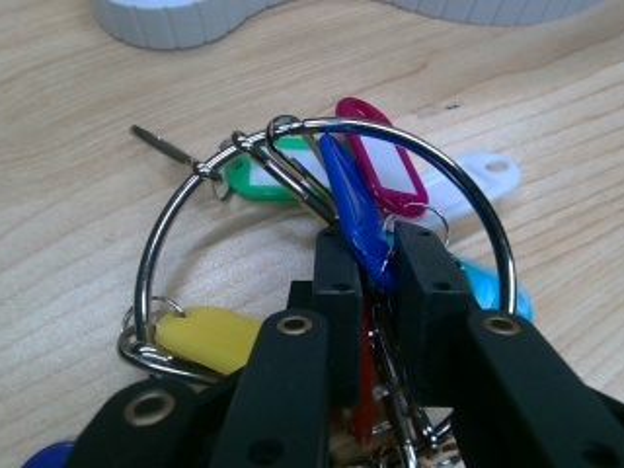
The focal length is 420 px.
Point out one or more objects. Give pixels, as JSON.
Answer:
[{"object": "large metal key ring", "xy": [156, 225]}]

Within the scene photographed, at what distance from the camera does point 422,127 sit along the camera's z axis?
0.141 m

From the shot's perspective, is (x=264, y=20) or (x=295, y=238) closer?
(x=295, y=238)

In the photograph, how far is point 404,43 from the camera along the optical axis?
0.158m

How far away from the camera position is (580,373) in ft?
0.357

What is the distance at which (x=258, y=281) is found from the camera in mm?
116

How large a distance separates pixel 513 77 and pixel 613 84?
39 mm

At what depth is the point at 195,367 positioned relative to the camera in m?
0.088

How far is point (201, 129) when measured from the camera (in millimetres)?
137

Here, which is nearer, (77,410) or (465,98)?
(77,410)

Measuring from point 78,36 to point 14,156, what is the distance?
5.2 centimetres

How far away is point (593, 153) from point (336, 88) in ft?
0.299

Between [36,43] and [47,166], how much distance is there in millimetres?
52

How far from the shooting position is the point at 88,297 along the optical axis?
0.113 metres

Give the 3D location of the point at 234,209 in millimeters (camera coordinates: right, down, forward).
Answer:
(-22, -7, 125)

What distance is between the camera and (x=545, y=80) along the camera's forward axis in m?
0.153

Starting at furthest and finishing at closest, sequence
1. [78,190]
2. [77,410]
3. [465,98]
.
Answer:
[465,98]
[78,190]
[77,410]

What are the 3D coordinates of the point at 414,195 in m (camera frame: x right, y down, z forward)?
(0.025, -0.009, 0.102)
